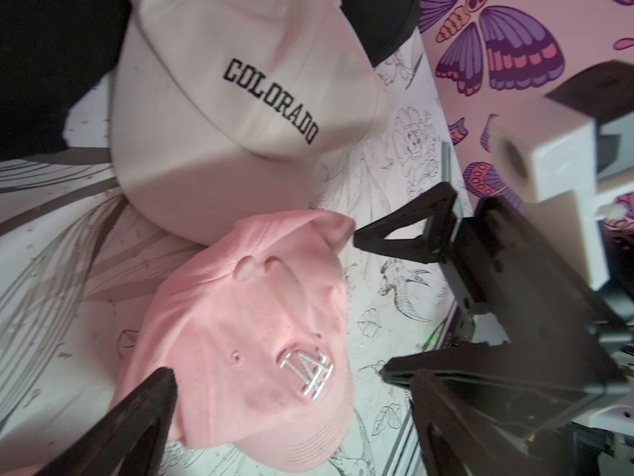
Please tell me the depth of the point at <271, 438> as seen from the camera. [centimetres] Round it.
Roughly 20 centimetres from the viewpoint.

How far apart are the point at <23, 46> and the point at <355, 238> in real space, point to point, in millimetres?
Estimated: 209 millimetres.

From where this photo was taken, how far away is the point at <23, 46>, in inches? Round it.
Approximately 4 inches.

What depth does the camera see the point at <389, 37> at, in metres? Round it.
Somewhere near 0.28 metres.

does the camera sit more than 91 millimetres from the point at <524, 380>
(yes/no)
Yes.

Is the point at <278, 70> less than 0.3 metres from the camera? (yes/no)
Yes.

